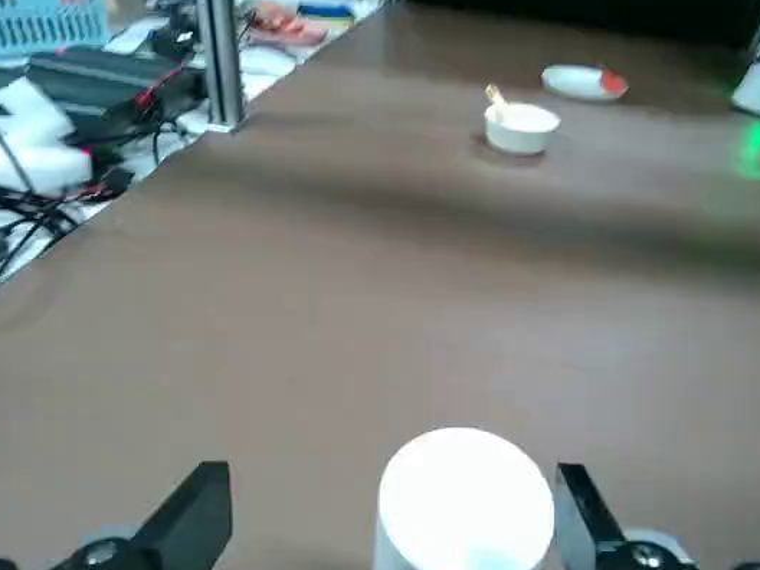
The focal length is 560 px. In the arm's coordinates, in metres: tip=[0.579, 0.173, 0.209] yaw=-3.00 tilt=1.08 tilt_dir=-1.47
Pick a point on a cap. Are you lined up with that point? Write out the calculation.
Cap: at (465, 513)
Going straight down, the gripper lands at: (392, 528)
Gap right in the image: about 0.023 m
Gap up in the image: about 0.006 m
Image right, in the arm's axes = (cos(yaw), sin(yaw)) = (cos(-3.00), sin(-3.00)) = (-0.990, -0.141)
Image up, in the arm's axes = (-sin(yaw), cos(yaw)) = (0.141, -0.990)
Move = gap right * image right + gap up * image up = 0.023 * (-0.990, -0.141) + 0.006 * (0.141, -0.990) = (-0.022, -0.009) m
Goal = tip + move = (0.579, 0.173) + (-0.022, -0.009) = (0.557, 0.164) m
Length of the move = sqrt((-0.022)^2 + (-0.009)^2) = 0.024 m
Lined up (within 0.02 m)? 0.024 >= 0.02, so no
